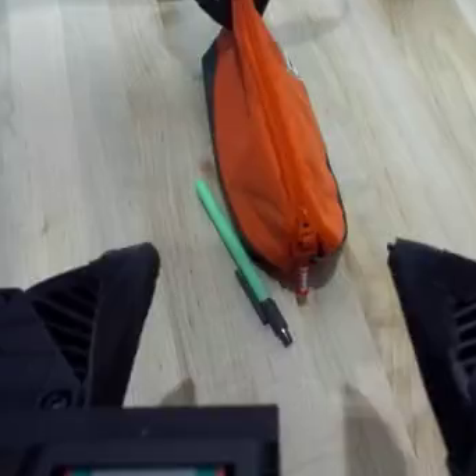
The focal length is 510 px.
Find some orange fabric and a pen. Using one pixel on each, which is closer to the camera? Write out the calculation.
Orange fabric: pixel (279, 181), depth ≈ 32.2 cm
Pen: pixel (266, 308), depth ≈ 36.0 cm
Comparison: 32.2 < 36.0
Closer to the camera: orange fabric
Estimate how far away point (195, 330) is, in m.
0.353
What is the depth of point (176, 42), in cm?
48.0
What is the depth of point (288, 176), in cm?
32.2
